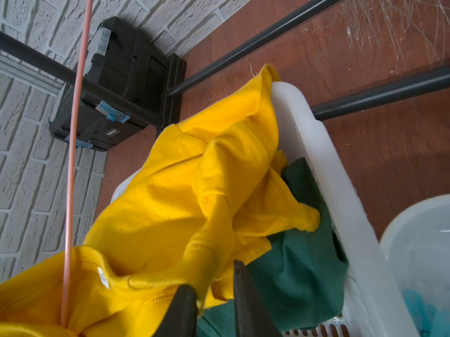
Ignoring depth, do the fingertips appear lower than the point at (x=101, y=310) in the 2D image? no
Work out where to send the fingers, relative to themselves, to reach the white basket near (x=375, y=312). 3.2 inches to the right, 0.8 inches down, 0.2 inches back
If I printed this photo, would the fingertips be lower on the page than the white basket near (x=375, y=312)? no
